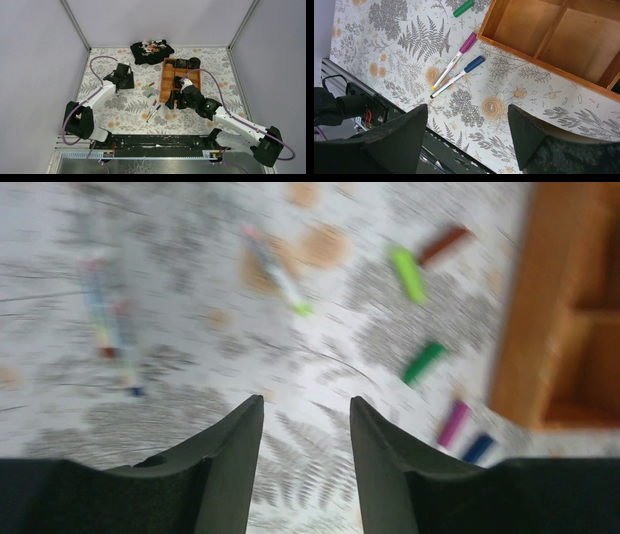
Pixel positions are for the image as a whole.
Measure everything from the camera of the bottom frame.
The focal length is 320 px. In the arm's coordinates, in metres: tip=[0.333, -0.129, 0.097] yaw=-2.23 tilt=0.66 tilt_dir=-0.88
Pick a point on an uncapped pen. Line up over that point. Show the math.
Uncapped pen: pixel (278, 274)
Going straight down, the gripper lands at: (287, 358)
Gap right in the picture ~ -0.007 m
Gap up in the picture ~ 0.061 m
Picture right, in the arm's axes = (cos(yaw), sin(yaw)) = (cos(-2.23), sin(-2.23)) = (-0.612, -0.790)
Picture up, in the arm's axes = (-sin(yaw), cos(yaw)) = (0.790, -0.612)
Move = gap right * picture right + gap up * picture up = -0.007 * (-0.612, -0.790) + 0.061 * (0.790, -0.612) = (0.052, -0.032) m
New position = tip + move = (0.333, -0.129) + (0.052, -0.032) = (0.385, -0.161) m
Distance to move = sqrt(0.052**2 + (-0.032)**2) = 0.061 m
Lined up before the move (within 0.02 m)? 0.061 >= 0.02, so no
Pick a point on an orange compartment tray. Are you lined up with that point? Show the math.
Orange compartment tray: pixel (555, 306)
Going straight down, the gripper lands at: (287, 358)
Gap right in the picture ~ 0.183 m
Gap up in the picture ~ 0.040 m
Picture right, in the arm's axes = (cos(yaw), sin(yaw)) = (cos(-2.23), sin(-2.23)) = (-0.612, -0.790)
Picture up, in the arm's axes = (-sin(yaw), cos(yaw)) = (0.790, -0.612)
Move = gap right * picture right + gap up * picture up = 0.183 * (-0.612, -0.790) + 0.040 * (0.790, -0.612) = (-0.080, -0.169) m
New position = tip + move = (0.333, -0.129) + (-0.080, -0.169) = (0.253, -0.298) m
Distance to move = sqrt((-0.080)**2 + (-0.169)**2) = 0.187 m
Lined up (within 0.02 m)? 0.187 >= 0.02, so no
